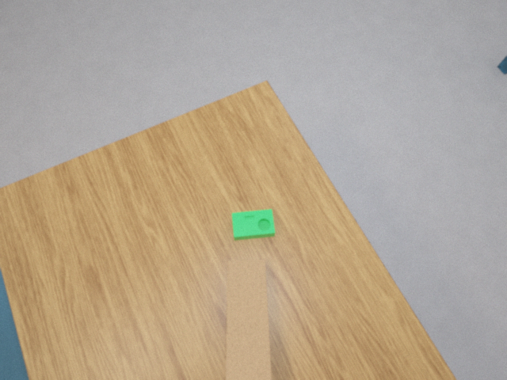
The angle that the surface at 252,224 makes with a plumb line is 90 deg.
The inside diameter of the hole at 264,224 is 19 millimeters.
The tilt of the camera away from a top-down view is 23 deg.
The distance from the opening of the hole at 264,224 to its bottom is 10 millimeters.
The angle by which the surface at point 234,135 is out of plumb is 90 deg.
